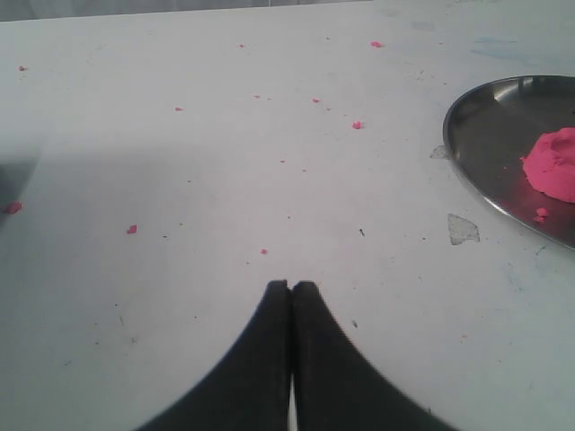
Q1. What distance is there between pixel 128,53 and pixel 368,221? Report lengths in cm. Round it. Just the number.
A1. 39

Q2. Please tell me the depth of pixel 230,129 as seen from the camera. Report lengths in cm. Round it. Just the number.
A2. 42

Q3. What's the straight distance from pixel 447,240 over to pixel 446,302? Report lengths in cm. Round it. Just the number.
A3. 5

